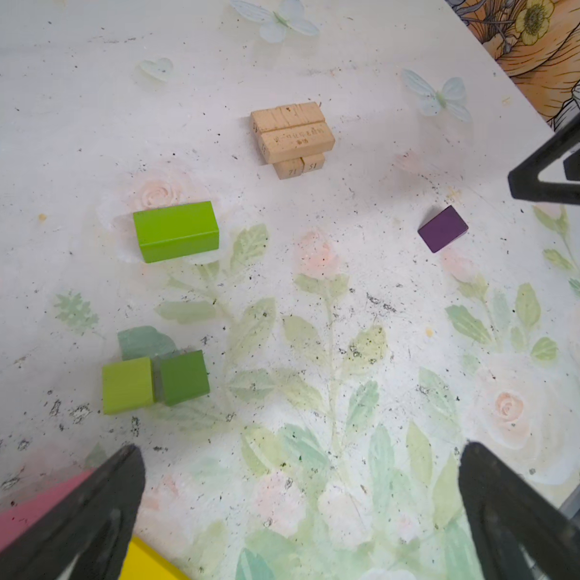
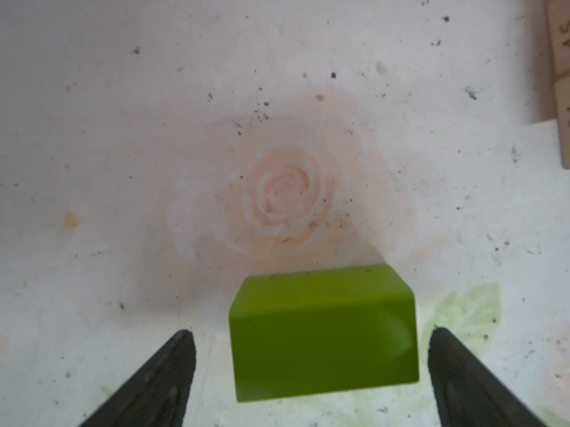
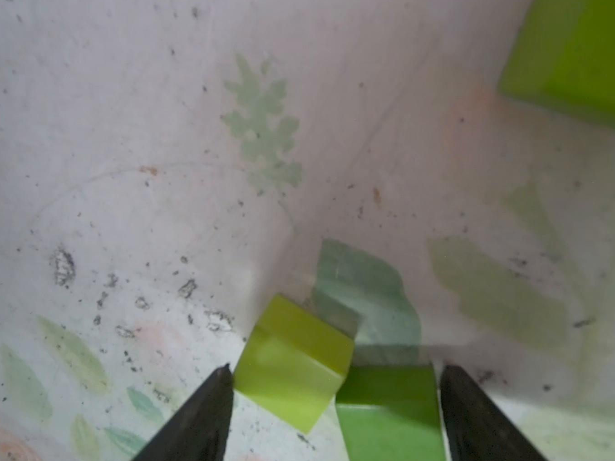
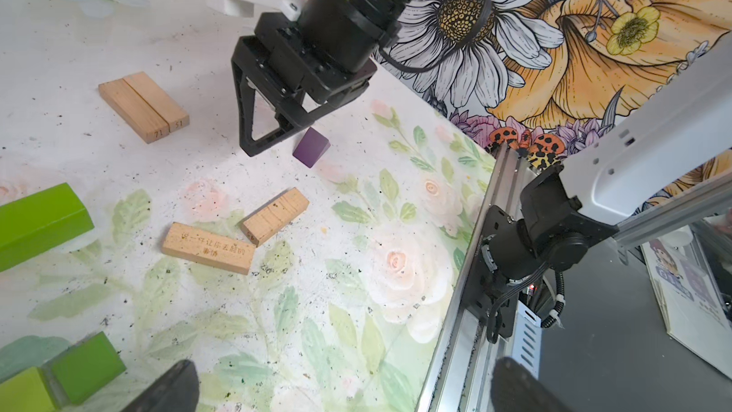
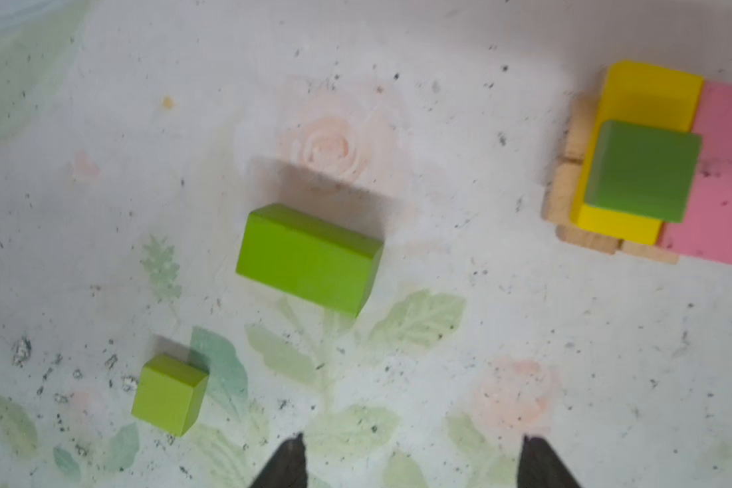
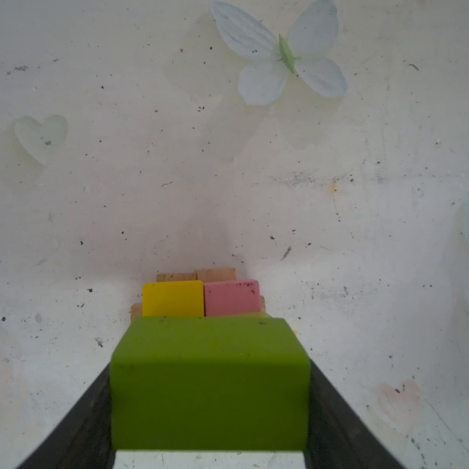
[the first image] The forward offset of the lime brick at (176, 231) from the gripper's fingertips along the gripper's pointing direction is 7in.
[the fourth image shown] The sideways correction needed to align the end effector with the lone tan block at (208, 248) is 5in to the left.
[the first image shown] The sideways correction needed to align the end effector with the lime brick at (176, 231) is 4in to the left.
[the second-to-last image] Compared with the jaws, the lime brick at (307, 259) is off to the left.
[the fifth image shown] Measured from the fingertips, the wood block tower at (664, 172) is 5in away.
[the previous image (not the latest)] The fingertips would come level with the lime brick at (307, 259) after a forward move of 4in.
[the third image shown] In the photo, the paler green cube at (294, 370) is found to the left of the gripper.
